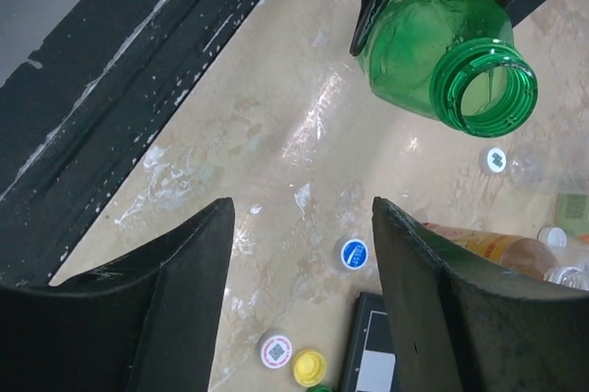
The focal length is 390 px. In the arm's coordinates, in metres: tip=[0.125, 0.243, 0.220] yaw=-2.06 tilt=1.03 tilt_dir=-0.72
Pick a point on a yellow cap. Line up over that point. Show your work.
Yellow cap: at (308, 362)
Going straight down, the gripper lands at: (222, 204)
Error right in the picture ≈ 0.081 m
Error up in the picture ≈ -0.145 m
Picture right, in the arm's axes = (cos(yaw), sin(yaw)) = (cos(-2.06), sin(-2.06)) = (-0.470, -0.883)
Picture up, in the arm's axes = (-sin(yaw), cos(yaw)) = (0.883, -0.470)
Move = error right * picture right + error up * picture up = 0.081 * (-0.470, -0.883) + (-0.145) * (0.883, -0.470) = (-0.166, -0.003) m
Goal = tip + move = (0.125, 0.243) + (-0.166, -0.003) = (-0.041, 0.240) m
Length of the move = sqrt((-0.166)^2 + (-0.003)^2) = 0.166 m
Lined up before the move (within 0.02 m)? 0.166 >= 0.02, so no
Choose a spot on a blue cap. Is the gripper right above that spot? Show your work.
Blue cap: at (354, 253)
Going straight down, the gripper lands at: (222, 204)
Error right in the picture ≈ 0.123 m
Error up in the picture ≈ -0.047 m
Picture right, in the arm's axes = (cos(yaw), sin(yaw)) = (cos(-2.06), sin(-2.06)) = (-0.470, -0.883)
Picture up, in the arm's axes = (-sin(yaw), cos(yaw)) = (0.883, -0.470)
Move = error right * picture right + error up * picture up = 0.123 * (-0.470, -0.883) + (-0.047) * (0.883, -0.470) = (-0.099, -0.087) m
Goal = tip + move = (0.125, 0.243) + (-0.099, -0.087) = (0.026, 0.156) m
Length of the move = sqrt((-0.099)^2 + (-0.087)^2) = 0.132 m
Lined up (within 0.02 m)? 0.132 >= 0.02, so no
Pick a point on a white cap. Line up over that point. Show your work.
White cap: at (492, 159)
Going straight down, the gripper lands at: (222, 204)
Error right in the picture ≈ 0.304 m
Error up in the picture ≈ 0.051 m
Picture right, in the arm's axes = (cos(yaw), sin(yaw)) = (cos(-2.06), sin(-2.06)) = (-0.470, -0.883)
Picture up, in the arm's axes = (-sin(yaw), cos(yaw)) = (0.883, -0.470)
Move = error right * picture right + error up * picture up = 0.304 * (-0.470, -0.883) + 0.051 * (0.883, -0.470) = (-0.098, -0.292) m
Goal = tip + move = (0.125, 0.243) + (-0.098, -0.292) = (0.027, -0.049) m
Length of the move = sqrt((-0.098)^2 + (-0.292)^2) = 0.308 m
Lined up before the move (within 0.02 m)? 0.308 >= 0.02, so no
